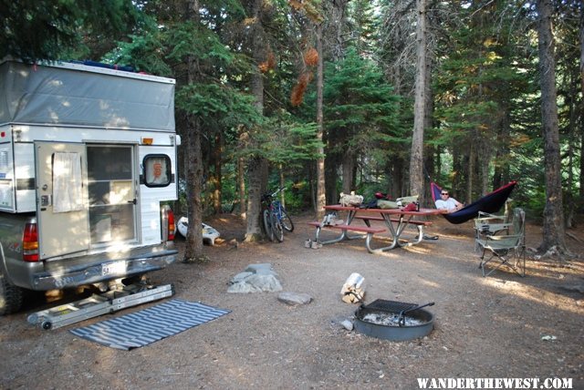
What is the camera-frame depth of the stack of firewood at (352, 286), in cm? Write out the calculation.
Edges: (353, 272), (353, 303)
Real size across the view ~ 37.1 cm
Size in pixels = 303 - 272 = 31 px
Focal length ~ 430 px
Depth = focal length * real size / size in pixels = 430 * 37.1 / 31 = 514.6 cm
